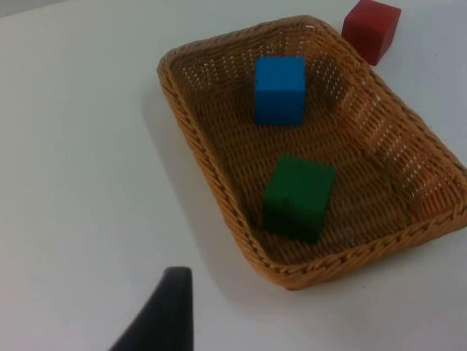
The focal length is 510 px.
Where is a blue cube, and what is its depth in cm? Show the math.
Location: (279, 89)
Endpoints: (280, 56), (280, 125)
Apparent size = 125 - 56 = 69 px
Actual size ≈ 7.0 cm
Distance from the camera = focal length * actual size / apparent size = 510 * 7.0 / 69 = 51.7 cm
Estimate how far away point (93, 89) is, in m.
0.596
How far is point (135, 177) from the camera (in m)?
0.506
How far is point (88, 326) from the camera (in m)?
0.410
